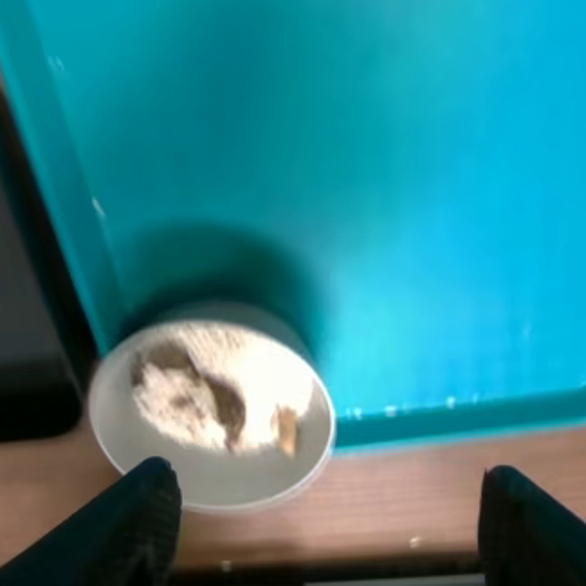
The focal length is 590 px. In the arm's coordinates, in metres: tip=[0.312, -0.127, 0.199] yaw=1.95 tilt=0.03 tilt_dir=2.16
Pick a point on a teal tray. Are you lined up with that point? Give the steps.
Teal tray: pixel (363, 143)
Where the gripper would land: (319, 164)
Error right in the picture ≈ 0.021 m
Error up in the picture ≈ 0.011 m
Picture right, in the arm's axes = (cos(yaw), sin(yaw)) = (cos(1.95), sin(1.95)) = (-0.370, 0.929)
Picture up, in the arm's axes = (-sin(yaw), cos(yaw)) = (-0.929, -0.370)
Move = error right × picture right + error up × picture up = 0.021 × (-0.370, 0.929) + 0.011 × (-0.929, -0.370) = (-0.018, 0.015) m
New position = tip + move = (0.312, -0.127) + (-0.018, 0.015) = (0.294, -0.112) m
Length of the move = √((-0.018)² + 0.015²) = 0.023 m
Lined up (within 0.02 m)? 0.023 ≥ 0.02, so no
